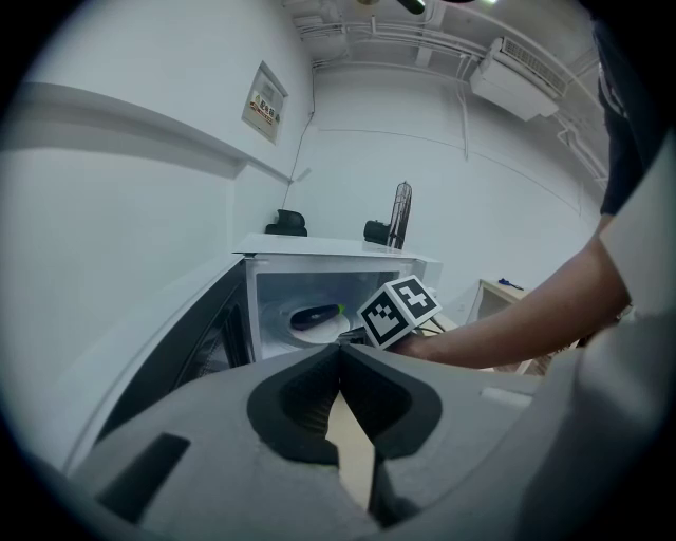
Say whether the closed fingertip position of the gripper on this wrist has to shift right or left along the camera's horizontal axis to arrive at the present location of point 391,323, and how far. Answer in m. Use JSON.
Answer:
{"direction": "right", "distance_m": 0.057}

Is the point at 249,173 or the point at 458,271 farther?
the point at 458,271

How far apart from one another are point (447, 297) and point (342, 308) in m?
1.75

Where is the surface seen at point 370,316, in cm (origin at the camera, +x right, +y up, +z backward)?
(4.3, -6.7, -20.9)

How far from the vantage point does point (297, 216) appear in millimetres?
1525

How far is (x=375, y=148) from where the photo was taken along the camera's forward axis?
4.630ft

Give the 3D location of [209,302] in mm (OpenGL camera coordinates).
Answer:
(-88, -25, -91)

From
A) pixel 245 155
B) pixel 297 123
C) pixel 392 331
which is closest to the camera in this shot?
pixel 392 331

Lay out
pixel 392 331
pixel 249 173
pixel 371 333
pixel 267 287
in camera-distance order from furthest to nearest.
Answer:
pixel 249 173 > pixel 267 287 > pixel 371 333 > pixel 392 331

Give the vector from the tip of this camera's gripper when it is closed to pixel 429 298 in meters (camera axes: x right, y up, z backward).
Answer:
(0.114, 0.011, -0.086)

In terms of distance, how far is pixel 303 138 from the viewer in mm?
1448

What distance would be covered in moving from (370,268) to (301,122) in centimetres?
190.1

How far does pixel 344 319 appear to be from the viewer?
1.376 ft

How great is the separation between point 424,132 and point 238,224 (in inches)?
78.89

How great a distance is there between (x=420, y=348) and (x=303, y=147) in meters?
1.96

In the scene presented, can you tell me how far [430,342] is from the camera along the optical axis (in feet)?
0.62

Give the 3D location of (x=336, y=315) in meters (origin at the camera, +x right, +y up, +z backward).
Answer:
(-0.006, -0.132, -0.422)

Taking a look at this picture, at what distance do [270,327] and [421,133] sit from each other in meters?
2.10

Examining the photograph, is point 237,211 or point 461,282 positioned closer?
point 237,211

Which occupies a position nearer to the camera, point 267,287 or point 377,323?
point 377,323

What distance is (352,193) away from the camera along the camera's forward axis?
5.111 ft

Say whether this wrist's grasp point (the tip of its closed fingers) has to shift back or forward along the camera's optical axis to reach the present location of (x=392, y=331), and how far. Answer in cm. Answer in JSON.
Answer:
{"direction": "forward", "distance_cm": 7.3}

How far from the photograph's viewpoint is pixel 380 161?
4.712 feet

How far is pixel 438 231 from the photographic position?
4.943ft

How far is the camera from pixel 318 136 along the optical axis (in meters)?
1.46

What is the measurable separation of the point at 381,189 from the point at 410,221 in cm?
43.6

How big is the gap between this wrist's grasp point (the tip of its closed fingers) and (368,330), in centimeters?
11.0
